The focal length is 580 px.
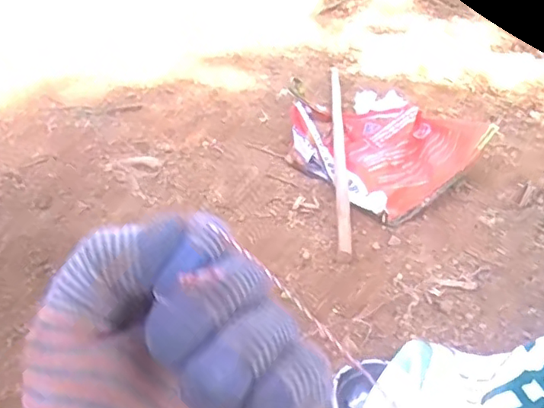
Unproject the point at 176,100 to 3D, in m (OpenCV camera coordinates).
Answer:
(-0.309, -0.336, 1.886)

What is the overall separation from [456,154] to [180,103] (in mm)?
869

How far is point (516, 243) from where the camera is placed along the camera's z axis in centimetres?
146.2

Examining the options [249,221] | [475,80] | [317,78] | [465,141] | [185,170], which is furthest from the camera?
[475,80]

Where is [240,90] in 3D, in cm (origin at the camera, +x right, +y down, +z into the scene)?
(-11.1, -39.8, 205.2)

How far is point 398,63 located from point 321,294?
168.0 centimetres

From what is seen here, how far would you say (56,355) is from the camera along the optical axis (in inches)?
6.93

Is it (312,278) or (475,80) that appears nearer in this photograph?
(312,278)

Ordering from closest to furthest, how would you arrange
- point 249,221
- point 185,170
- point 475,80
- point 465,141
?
1. point 249,221
2. point 185,170
3. point 465,141
4. point 475,80

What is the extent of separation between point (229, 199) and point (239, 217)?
0.08 m

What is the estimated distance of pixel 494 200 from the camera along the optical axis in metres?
1.69

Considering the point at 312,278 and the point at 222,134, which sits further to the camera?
the point at 222,134

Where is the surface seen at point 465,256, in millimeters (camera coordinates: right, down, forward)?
(464, 127, 1396)

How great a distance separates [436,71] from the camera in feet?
8.69

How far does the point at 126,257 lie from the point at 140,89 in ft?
5.96

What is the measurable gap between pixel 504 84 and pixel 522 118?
0.45 metres

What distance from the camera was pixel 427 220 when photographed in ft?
4.95

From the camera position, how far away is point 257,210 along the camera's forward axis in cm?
142.7

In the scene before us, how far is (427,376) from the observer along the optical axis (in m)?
0.41

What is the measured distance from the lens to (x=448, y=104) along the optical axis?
2287 millimetres

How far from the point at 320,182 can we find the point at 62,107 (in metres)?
0.82

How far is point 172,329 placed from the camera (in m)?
0.17

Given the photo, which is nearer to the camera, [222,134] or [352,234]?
[352,234]
